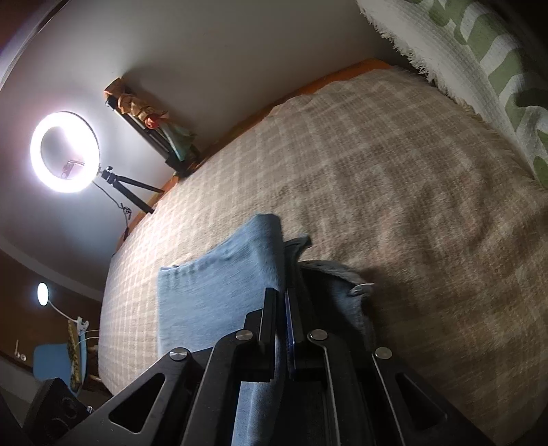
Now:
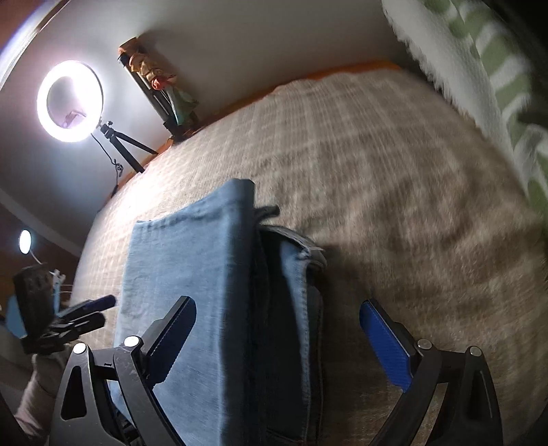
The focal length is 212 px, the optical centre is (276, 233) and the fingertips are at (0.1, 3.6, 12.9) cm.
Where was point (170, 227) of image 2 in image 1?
[199, 272]
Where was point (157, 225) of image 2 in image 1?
[185, 271]
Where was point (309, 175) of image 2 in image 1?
[332, 198]
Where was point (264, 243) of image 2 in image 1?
[307, 281]
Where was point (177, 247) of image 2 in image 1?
[211, 291]
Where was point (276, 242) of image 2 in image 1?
[325, 282]
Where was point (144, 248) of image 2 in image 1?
[175, 296]
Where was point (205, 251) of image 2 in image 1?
[241, 291]
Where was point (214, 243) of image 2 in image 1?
[250, 283]
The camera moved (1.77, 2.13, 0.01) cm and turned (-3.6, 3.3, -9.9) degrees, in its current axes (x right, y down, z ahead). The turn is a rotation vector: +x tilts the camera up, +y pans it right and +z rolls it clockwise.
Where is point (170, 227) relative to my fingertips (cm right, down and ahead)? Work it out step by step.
Same point in image 1: (199, 272)
Lens distortion: too large to triangulate
Depth by eye ≈ 20.7 cm
Right of the camera ≈ -11.4 cm
Down from the camera ≈ -0.6 cm
From the fingertips = (right, down, depth) - fingertips = (-11.4, -0.6, 20.7) - (0.1, 3.6, 12.9) = (-11.5, -4.2, 7.8) cm
Would the fingertips close on that exact spot? no
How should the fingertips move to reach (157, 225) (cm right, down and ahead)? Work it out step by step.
Same point in image 1: (185, 271)
Lens distortion: too large to triangulate
Depth by eye ≈ 22.6 cm
Right of the camera ≈ -14.3 cm
Down from the camera ≈ -1.0 cm
From the fingertips = (right, down, depth) - fingertips = (-14.3, -1.0, 22.6) - (0.1, 3.6, 12.9) = (-14.4, -4.6, 9.7) cm
Would the fingertips close on that exact spot? no
